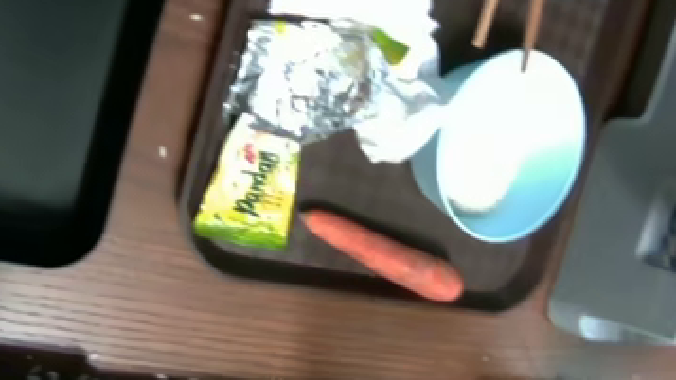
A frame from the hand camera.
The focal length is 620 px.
| the spot at <250, 201> range from camera | 35.6 centimeters |
| range to the spot at <25, 186> | 29.7 centimeters |
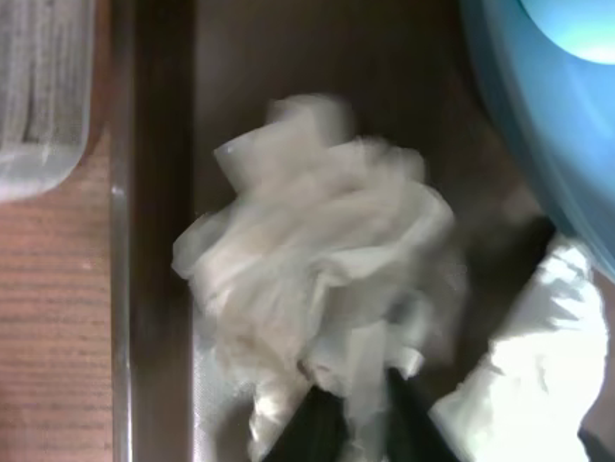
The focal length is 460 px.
| the spot at <265, 37> range from camera | 11.5 centimeters |
| range to the spot at <33, 62> | 8.4 centimeters |
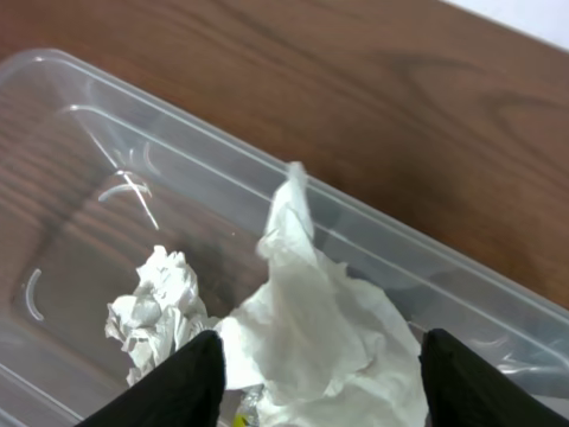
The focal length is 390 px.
| the spot at <468, 403> range from camera | 6.1 centimeters |
| range to the spot at <146, 100> | 18.1 centimeters |
